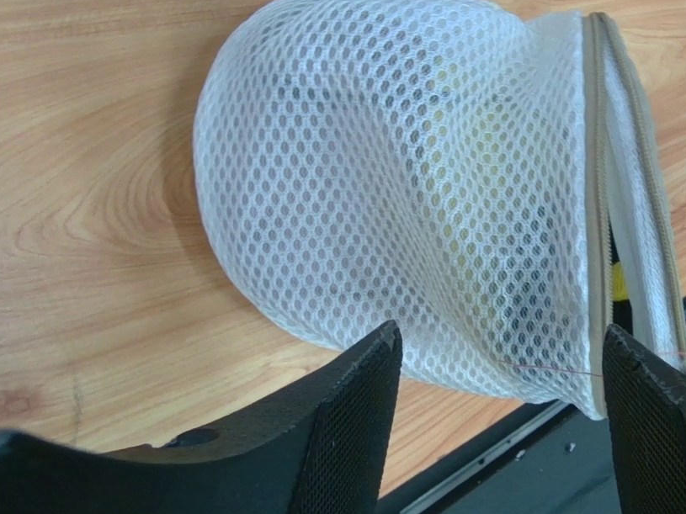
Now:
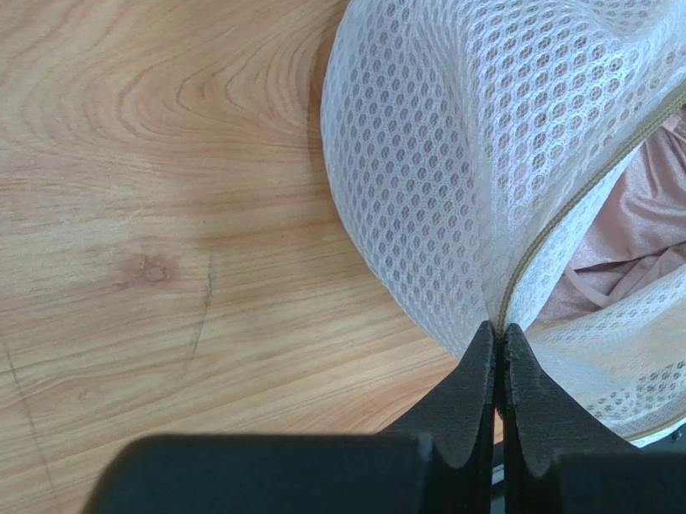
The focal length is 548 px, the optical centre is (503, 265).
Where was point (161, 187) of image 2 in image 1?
[12, 326]
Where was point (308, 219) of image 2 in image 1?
[168, 326]
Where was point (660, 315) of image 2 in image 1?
hidden
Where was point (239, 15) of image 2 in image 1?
[68, 160]
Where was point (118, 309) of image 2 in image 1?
out of view
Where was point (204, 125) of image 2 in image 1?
[49, 263]
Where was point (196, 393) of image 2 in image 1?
hidden
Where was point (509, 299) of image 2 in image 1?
moved
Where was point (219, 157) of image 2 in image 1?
[68, 288]
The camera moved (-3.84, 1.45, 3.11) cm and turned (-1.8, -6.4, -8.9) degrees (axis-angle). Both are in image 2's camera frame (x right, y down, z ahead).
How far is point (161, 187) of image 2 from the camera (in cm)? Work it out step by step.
In image 1: (12, 326)
Lens distortion: too large to triangulate
Estimated depth ~ 16.8 cm
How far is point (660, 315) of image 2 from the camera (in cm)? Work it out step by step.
In image 1: hidden, so can't triangulate
Estimated depth ~ 19.1 cm
